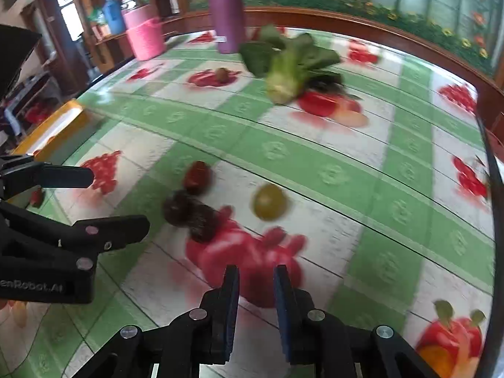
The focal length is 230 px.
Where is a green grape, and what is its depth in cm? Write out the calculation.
Position in the image: (269, 201)
Endpoints: (258, 217), (281, 189)
Size in pixels = √((281 − 258)² + (217 − 189)²) = 36 px
Real size ≈ 2.5 cm
Depth = focal length × real size / size in pixels = 230 × 2.5 / 36 = 16.0 cm
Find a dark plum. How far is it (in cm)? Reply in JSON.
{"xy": [177, 208], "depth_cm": 15.6}
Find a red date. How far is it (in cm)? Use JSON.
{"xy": [196, 177], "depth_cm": 17.2}
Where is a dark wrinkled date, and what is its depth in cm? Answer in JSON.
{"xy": [204, 221], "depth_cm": 15.3}
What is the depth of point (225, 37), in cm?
32.4
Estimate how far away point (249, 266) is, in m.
0.149
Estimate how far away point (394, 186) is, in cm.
17.1
